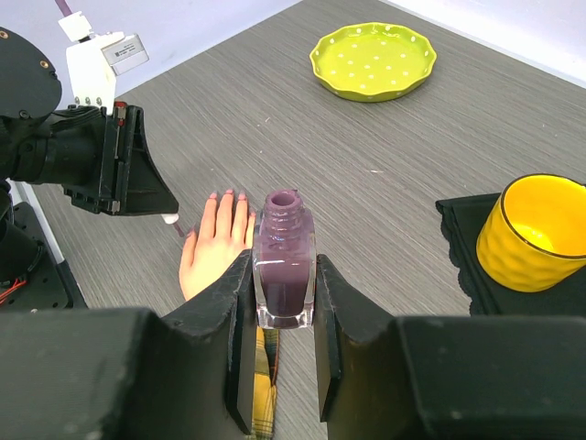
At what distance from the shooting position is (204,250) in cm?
39.3

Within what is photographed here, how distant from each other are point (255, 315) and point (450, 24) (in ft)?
2.289

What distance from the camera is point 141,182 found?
0.343m

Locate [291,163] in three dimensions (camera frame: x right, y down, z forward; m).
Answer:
(-0.004, -0.076, 0.490)

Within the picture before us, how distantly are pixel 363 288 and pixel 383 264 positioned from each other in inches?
1.40

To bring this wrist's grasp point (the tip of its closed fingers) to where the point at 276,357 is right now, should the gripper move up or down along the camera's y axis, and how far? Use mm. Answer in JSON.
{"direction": "down", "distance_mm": 116}

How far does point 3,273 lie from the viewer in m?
0.398

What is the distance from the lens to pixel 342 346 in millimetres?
68

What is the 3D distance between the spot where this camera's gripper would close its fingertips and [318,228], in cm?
28.1

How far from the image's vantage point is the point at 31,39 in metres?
0.543

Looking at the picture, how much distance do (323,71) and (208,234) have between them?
341mm

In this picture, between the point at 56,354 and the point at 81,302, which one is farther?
the point at 81,302

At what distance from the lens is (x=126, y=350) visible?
3.4 centimetres

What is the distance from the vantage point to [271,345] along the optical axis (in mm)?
353

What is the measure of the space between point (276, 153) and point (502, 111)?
322mm

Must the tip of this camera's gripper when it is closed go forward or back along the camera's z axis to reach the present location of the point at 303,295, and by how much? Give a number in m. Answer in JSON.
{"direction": "back", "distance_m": 0.034}

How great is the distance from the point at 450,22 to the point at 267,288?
698 millimetres

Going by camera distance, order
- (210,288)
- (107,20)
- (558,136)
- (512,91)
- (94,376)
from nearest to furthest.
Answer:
(94,376)
(210,288)
(558,136)
(512,91)
(107,20)

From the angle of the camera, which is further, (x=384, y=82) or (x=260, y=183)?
(x=384, y=82)

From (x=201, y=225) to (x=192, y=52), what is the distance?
1.463 feet

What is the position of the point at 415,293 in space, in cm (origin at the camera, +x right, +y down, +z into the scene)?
(12.6, 7.7, 37.2)

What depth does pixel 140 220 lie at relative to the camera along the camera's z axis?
465 mm

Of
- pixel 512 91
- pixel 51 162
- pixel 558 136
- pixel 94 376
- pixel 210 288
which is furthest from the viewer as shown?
pixel 512 91

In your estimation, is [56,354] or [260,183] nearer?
[56,354]

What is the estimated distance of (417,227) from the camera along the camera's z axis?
0.414 m

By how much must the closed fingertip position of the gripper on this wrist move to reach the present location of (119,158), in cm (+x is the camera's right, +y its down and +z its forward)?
(-14.9, -7.1, 16.0)

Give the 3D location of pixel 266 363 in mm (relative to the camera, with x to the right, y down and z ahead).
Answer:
(-26, 134, 334)
